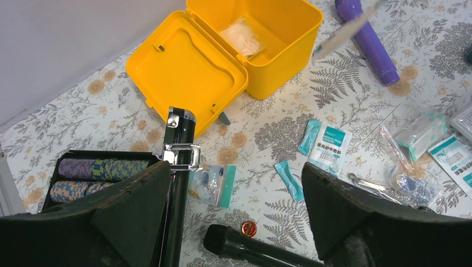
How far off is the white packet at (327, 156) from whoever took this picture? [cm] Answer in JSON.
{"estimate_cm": 43.7}

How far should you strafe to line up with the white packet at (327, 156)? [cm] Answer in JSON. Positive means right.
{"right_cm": 16.6}

